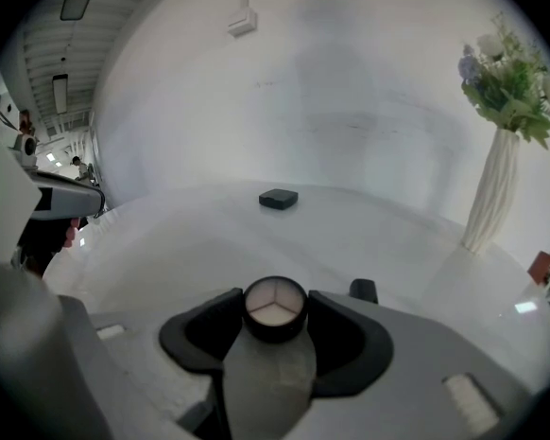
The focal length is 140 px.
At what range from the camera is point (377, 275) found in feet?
0.427

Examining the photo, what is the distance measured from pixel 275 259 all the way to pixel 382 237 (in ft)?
0.541

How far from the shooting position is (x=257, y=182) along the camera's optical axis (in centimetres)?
48.4

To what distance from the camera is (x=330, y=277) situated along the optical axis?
0.136m

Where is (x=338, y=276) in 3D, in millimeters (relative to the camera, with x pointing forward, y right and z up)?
(136, 67, -59)

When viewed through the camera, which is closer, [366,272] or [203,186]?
[366,272]

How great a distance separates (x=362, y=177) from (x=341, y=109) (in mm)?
196

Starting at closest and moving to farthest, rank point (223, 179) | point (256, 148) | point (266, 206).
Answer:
point (266, 206)
point (256, 148)
point (223, 179)

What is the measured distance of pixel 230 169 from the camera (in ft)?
1.683

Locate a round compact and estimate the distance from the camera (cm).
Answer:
[275, 309], 8.9 cm

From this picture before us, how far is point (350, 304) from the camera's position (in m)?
0.069

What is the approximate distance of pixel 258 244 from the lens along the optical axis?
19.0 centimetres

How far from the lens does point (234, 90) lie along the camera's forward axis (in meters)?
0.371

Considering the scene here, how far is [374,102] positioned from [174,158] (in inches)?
33.17

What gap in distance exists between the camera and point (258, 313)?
0.284 feet

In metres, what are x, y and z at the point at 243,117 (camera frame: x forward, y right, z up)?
(0.408, -0.105, 0.337)

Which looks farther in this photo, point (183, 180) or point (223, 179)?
point (183, 180)

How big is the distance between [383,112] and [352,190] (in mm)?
233
